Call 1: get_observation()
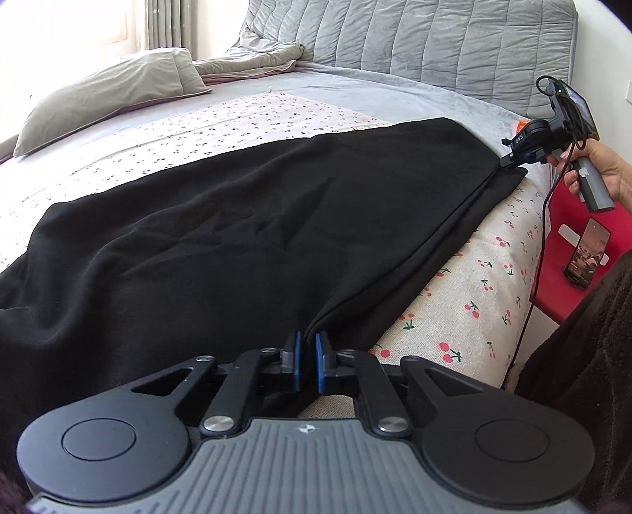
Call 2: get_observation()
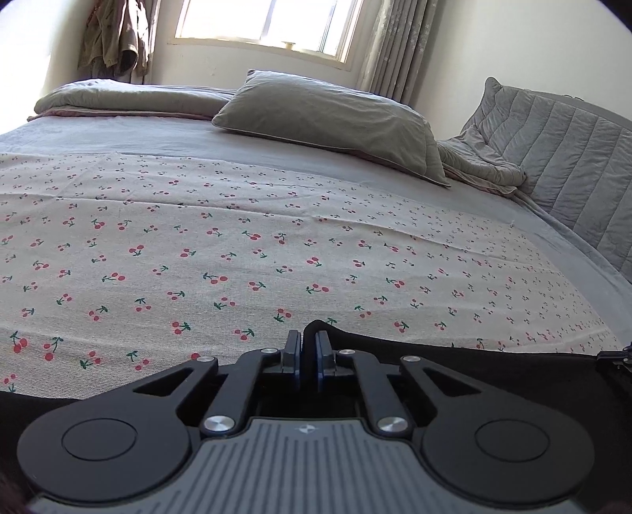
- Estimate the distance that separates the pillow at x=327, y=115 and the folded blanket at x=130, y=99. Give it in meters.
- about 0.644 m
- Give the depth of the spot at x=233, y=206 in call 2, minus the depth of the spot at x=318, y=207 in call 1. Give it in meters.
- 0.060 m
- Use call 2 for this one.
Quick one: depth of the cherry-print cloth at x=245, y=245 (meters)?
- about 0.255 m
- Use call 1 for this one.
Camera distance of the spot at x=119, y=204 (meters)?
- about 0.234 m
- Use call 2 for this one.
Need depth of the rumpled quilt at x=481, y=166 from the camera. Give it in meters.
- about 0.995 m
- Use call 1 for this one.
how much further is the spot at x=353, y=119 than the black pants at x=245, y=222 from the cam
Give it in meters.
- about 0.312 m
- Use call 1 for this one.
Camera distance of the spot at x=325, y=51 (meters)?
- about 1.055 m
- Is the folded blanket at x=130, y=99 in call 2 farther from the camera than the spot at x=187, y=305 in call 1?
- yes
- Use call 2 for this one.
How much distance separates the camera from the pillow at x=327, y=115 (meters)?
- about 0.687 m
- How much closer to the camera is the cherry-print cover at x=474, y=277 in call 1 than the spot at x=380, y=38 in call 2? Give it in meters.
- 1.485 m
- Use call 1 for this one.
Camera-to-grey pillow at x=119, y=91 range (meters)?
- about 0.613 m
